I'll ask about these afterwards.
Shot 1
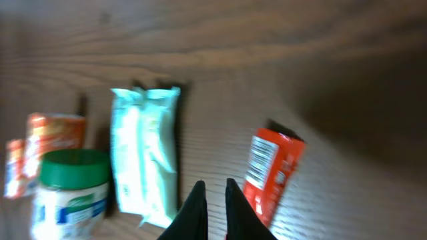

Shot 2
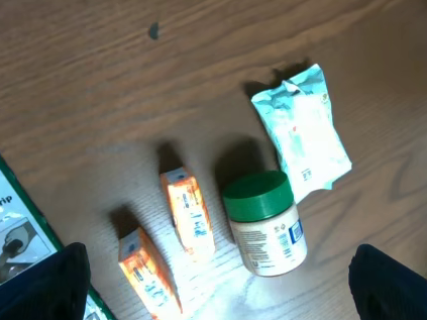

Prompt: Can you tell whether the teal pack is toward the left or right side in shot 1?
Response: Left

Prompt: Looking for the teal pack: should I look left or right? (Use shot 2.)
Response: Right

